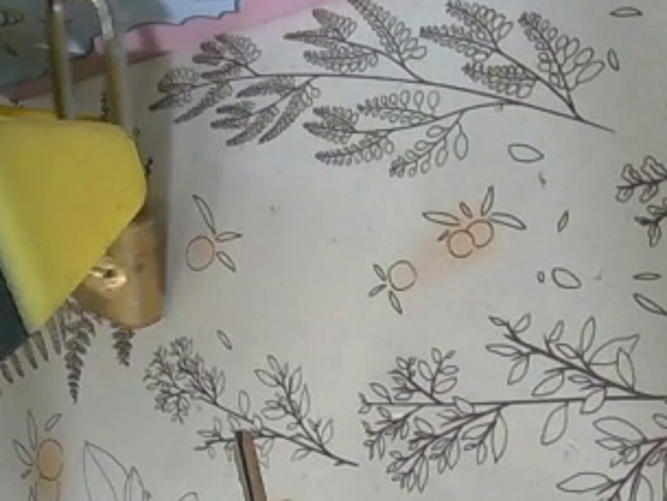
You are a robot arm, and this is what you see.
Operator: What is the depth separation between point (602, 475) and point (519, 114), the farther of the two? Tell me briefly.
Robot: Around 22 mm deeper.
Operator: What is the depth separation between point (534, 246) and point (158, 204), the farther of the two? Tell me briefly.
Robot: Around 55 mm deeper.
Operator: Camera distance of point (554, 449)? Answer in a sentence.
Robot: It's roughly 137 mm from the lens.
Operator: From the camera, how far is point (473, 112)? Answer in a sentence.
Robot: I'd say 159 mm.
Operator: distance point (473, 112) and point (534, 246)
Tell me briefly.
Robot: Approximately 28 mm.
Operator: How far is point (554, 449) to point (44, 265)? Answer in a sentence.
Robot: They're about 89 mm apart.
